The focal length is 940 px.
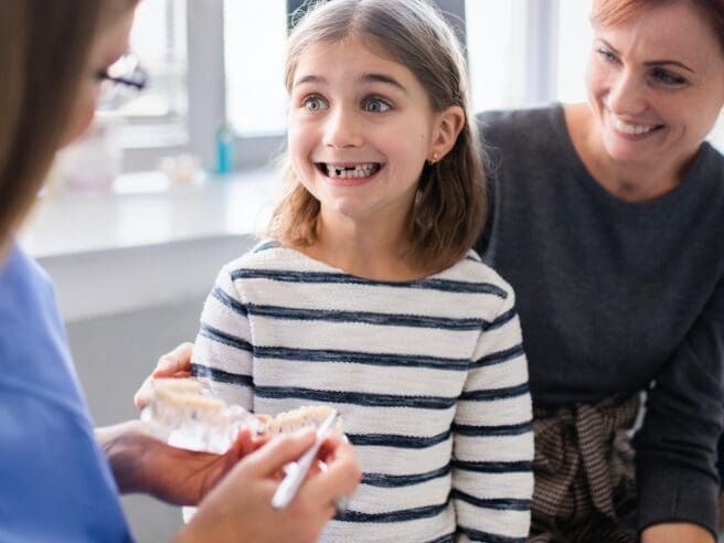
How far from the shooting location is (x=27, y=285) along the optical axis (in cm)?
82

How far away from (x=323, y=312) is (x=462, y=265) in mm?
183

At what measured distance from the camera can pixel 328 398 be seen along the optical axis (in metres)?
1.07

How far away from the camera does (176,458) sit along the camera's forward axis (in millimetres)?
933

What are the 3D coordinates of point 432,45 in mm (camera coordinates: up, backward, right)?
(265, -1092, 82)

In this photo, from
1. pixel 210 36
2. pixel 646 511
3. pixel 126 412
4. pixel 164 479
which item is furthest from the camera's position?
pixel 210 36

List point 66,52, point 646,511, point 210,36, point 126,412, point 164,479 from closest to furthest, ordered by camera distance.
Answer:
point 66,52
point 164,479
point 646,511
point 126,412
point 210,36

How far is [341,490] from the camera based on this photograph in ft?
2.48

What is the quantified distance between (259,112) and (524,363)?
1227 millimetres

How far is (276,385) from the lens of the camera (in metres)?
1.07

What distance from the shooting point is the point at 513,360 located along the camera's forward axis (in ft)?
3.70

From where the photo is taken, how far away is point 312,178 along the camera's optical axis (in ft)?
3.51

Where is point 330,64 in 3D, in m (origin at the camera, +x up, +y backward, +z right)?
(0.23, -1.04, -0.03)

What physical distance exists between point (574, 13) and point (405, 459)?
2.06 m

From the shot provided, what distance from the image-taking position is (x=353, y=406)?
107cm

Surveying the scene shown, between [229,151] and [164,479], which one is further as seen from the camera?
[229,151]

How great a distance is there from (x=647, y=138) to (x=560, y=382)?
359 mm

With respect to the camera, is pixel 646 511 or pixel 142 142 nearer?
pixel 646 511

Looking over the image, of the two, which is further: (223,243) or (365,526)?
(223,243)

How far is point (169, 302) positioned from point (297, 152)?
658 mm

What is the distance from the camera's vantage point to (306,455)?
30.0 inches

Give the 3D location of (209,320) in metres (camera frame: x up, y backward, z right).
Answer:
(-0.06, -1.09, -0.17)

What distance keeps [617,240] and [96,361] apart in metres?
0.85
